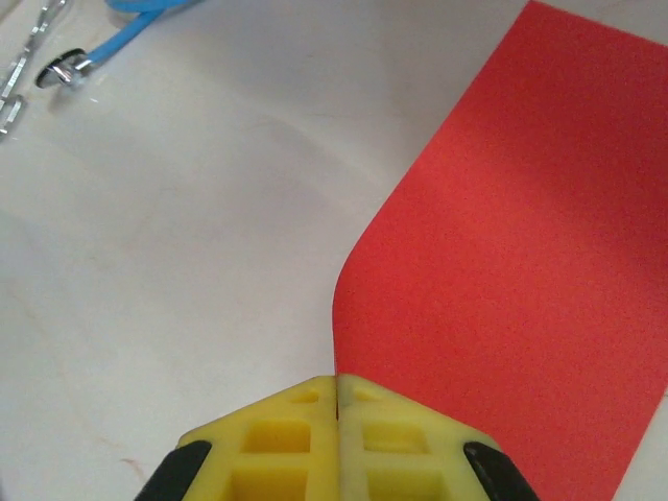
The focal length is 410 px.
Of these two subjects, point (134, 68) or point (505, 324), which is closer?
point (505, 324)

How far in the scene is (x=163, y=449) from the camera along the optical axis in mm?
181

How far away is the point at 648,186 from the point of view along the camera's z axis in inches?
5.41

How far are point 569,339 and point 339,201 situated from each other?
11.0cm

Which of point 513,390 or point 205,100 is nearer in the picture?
point 513,390

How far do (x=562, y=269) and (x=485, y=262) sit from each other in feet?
0.081

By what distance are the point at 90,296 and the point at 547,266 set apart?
23.5 centimetres

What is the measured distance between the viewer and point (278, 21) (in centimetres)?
26.6

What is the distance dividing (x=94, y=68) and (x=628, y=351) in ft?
1.310

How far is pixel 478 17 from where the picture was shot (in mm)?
204

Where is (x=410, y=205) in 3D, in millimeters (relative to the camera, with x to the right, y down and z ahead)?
(33, -19, 172)

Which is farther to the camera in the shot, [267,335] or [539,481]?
[267,335]

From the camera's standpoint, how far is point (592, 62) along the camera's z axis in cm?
16.4

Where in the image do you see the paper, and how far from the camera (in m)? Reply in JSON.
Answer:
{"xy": [511, 262], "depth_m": 0.145}

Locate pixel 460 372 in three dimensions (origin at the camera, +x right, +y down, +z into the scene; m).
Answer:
(0.043, 0.041, 0.137)

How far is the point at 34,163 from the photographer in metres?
0.315

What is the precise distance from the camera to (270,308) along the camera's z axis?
0.613ft

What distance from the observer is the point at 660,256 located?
0.424 feet
